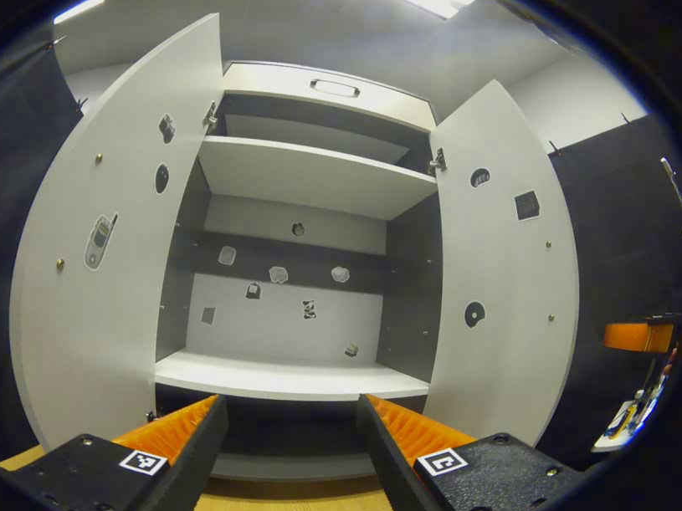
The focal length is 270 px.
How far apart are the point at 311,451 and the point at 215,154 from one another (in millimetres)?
715

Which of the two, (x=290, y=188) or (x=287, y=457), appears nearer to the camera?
(x=287, y=457)

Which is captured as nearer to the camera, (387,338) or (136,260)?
(136,260)

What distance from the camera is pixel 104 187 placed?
14.9cm

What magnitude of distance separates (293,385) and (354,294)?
34.1 cm

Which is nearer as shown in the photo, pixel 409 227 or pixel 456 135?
pixel 456 135

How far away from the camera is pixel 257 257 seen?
625 millimetres

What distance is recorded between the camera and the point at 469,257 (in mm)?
399

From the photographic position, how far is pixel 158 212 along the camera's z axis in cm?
27.4

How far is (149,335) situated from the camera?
26.9 cm

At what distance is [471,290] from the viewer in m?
0.38

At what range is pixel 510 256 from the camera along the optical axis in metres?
0.32

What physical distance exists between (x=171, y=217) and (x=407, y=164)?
56.6cm

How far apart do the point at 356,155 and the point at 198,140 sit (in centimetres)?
43.4

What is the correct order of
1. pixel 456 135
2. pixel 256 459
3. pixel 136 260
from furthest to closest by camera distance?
pixel 456 135, pixel 256 459, pixel 136 260

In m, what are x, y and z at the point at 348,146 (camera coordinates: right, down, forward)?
(0.030, -0.325, 0.654)

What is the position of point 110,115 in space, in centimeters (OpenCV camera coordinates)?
(-17.4, -13.6, 12.4)

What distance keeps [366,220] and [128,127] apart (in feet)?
2.07

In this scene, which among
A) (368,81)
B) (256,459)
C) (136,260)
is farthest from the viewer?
(368,81)

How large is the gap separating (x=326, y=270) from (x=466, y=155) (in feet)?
1.46

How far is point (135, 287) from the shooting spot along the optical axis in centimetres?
23.0

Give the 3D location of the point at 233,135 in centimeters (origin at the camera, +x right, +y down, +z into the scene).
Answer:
(-27.0, -36.8, 60.3)

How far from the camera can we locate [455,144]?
45.0 centimetres
